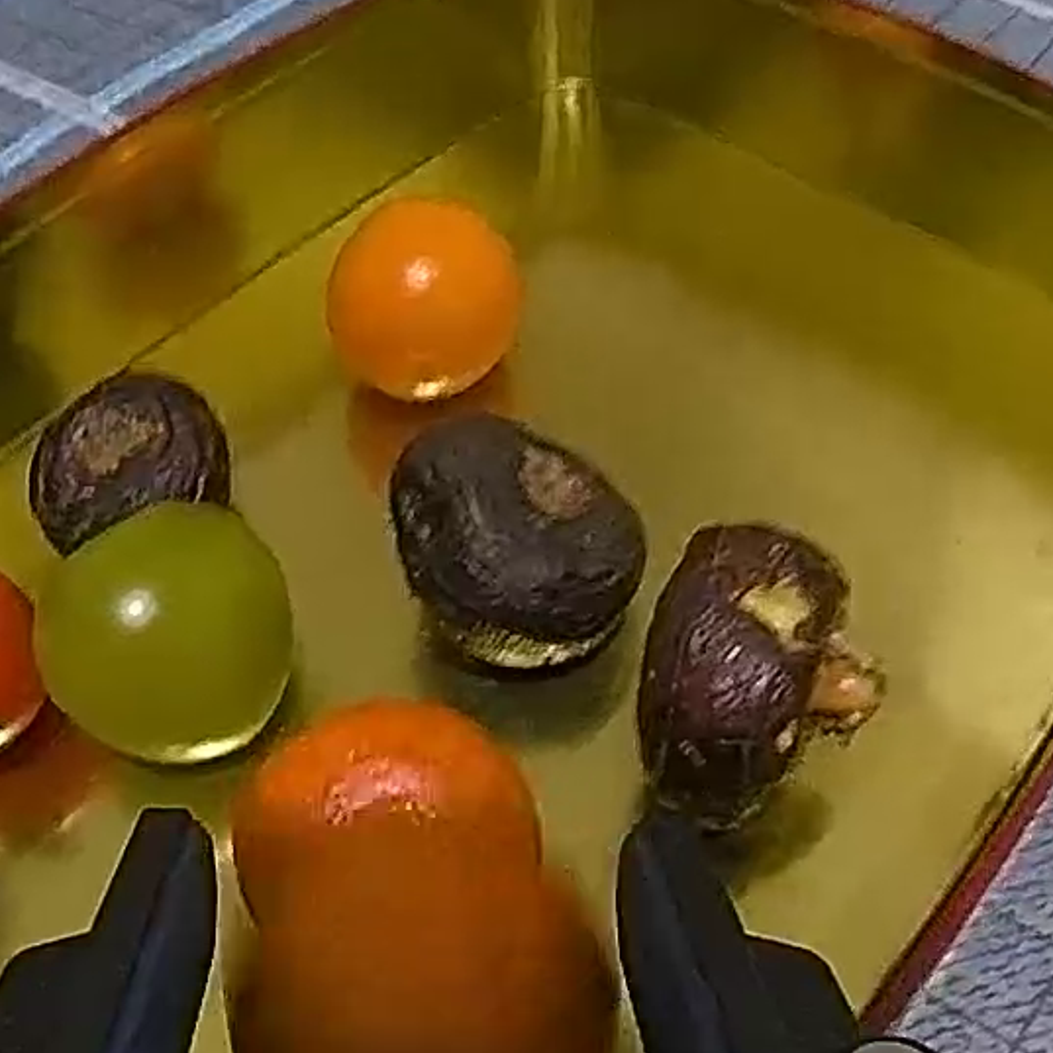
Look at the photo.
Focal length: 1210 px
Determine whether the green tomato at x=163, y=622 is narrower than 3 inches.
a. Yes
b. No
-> a
